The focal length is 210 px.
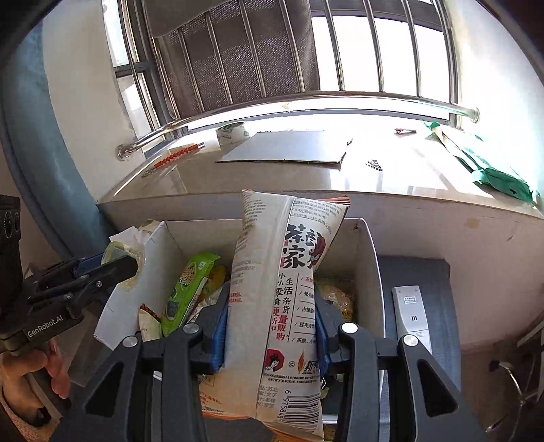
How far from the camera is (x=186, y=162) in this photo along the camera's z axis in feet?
1.696

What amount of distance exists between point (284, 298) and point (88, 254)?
2.128 ft

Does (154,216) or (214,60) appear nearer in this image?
(154,216)

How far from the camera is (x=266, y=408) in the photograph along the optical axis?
0.069 metres

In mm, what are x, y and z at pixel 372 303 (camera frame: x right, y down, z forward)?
(95, 62, 167)

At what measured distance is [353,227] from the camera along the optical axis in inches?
8.93

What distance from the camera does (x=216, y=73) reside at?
1.832 ft

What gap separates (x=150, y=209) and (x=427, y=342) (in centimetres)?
55.2

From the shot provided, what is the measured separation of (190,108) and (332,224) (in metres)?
0.821

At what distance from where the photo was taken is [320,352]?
74mm

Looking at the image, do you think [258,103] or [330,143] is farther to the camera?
[258,103]

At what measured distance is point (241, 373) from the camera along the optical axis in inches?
3.01

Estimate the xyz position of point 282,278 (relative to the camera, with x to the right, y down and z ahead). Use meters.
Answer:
(0.007, 0.019, 0.092)

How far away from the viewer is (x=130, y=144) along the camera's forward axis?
602 mm

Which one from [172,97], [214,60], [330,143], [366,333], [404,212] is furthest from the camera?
[172,97]

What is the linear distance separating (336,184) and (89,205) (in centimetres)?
63.0

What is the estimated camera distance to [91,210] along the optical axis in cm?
44.3
